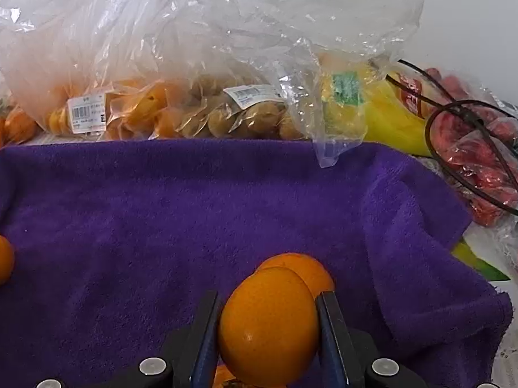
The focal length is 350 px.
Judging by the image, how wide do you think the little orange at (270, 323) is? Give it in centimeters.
2.9
